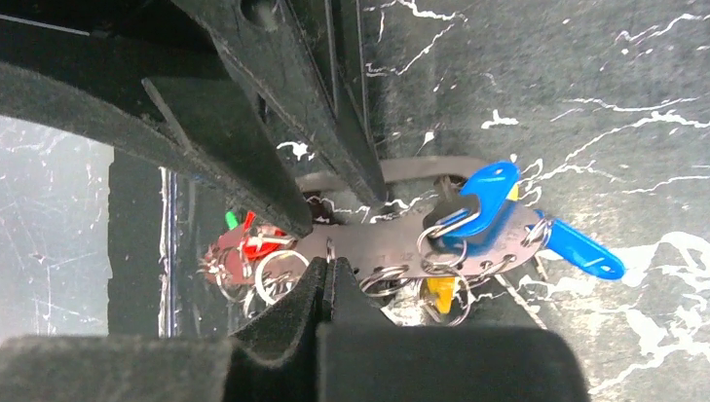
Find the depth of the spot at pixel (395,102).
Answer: 227 mm
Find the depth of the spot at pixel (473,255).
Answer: 159 mm
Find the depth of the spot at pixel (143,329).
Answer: 274 mm
